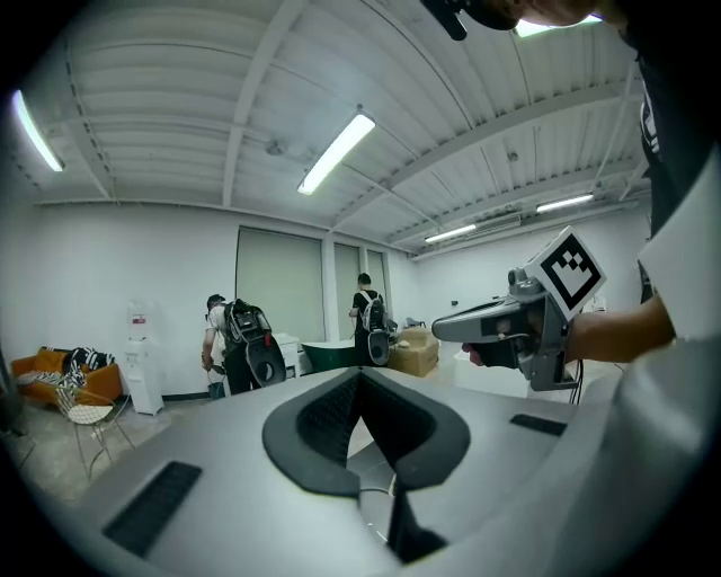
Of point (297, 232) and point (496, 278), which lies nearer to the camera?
point (297, 232)

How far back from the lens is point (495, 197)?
2.40 meters

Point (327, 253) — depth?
3.36 meters

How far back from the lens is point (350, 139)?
1.17 meters

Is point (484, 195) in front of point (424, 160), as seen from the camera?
no

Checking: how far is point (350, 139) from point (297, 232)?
2.14 meters

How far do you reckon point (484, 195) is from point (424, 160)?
1.66 meters

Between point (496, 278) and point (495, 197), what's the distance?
2.14 meters

